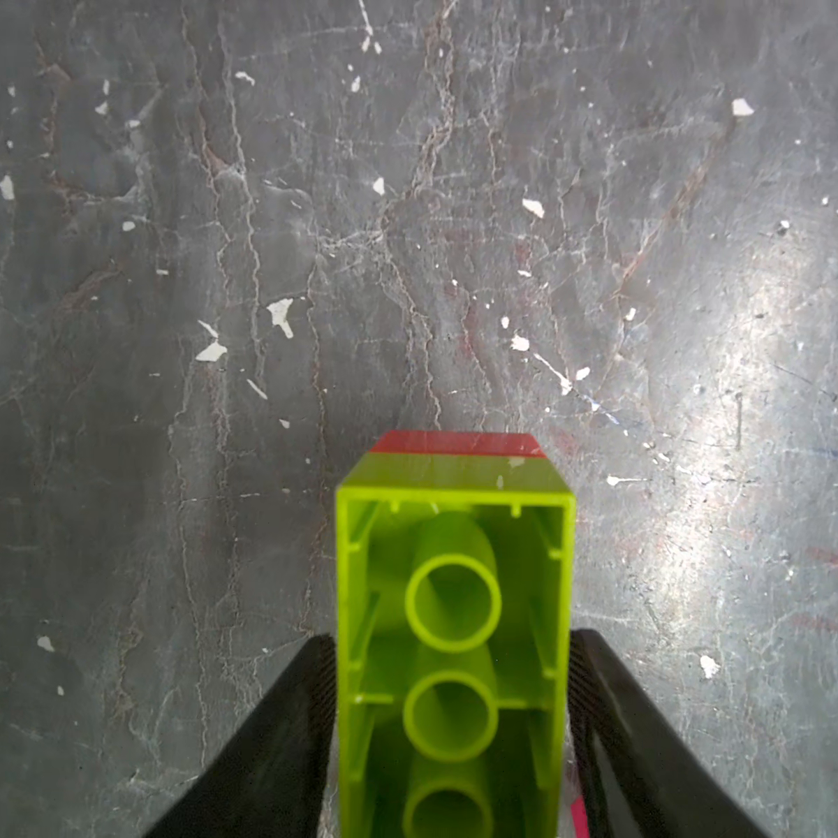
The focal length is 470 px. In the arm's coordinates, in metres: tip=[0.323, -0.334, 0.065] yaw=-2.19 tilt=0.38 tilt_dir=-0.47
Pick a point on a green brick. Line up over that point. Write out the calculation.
Green brick: pixel (478, 661)
Going straight down, the gripper lands at: (452, 666)
Gap right in the picture ≈ 0.005 m
Gap up in the picture ≈ 0.013 m
Picture right, in the arm's axes = (cos(yaw), sin(yaw)) = (cos(-2.19), sin(-2.19)) = (-0.580, -0.814)
Picture up, in the arm's axes = (-sin(yaw), cos(yaw)) = (0.814, -0.580)
Move = gap right * picture right + gap up * picture up = 0.005 * (-0.580, -0.814) + 0.013 * (0.814, -0.580) = (0.008, -0.012) m
Goal = tip + move = (0.323, -0.334) + (0.008, -0.012) = (0.331, -0.346) m
Distance to move = sqrt(0.008^2 + (-0.012)^2) = 0.014 m
Lined up before moving (within 0.02 m)? 0.014 < 0.02, so yes
